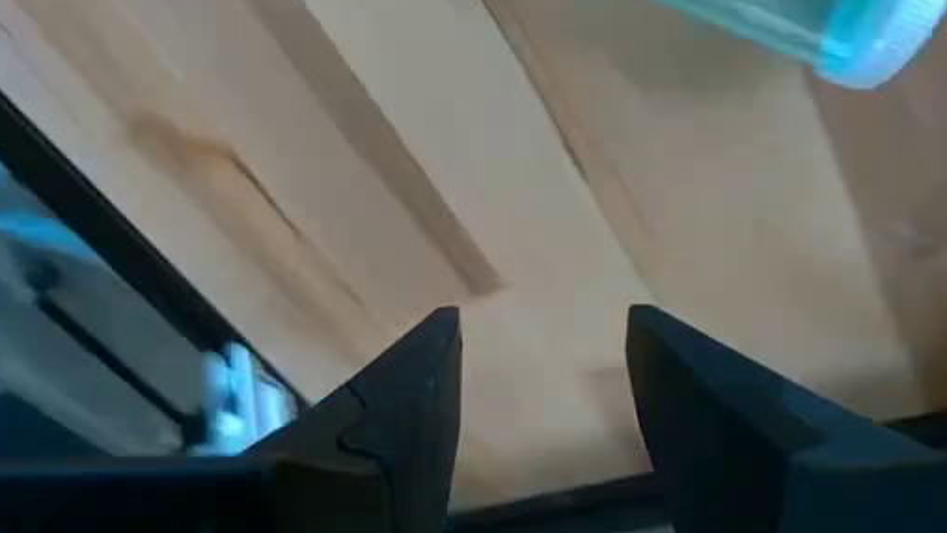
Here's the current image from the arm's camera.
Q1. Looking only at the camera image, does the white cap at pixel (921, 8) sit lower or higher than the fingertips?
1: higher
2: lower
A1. 1

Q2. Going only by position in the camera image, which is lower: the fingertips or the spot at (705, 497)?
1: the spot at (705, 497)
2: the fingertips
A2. 1

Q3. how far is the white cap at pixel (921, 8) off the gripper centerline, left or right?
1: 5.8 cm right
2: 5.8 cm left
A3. 1

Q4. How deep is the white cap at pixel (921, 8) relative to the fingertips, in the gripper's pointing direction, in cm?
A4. 0.8 cm

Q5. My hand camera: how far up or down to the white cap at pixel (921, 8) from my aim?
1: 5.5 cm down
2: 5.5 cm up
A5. 2

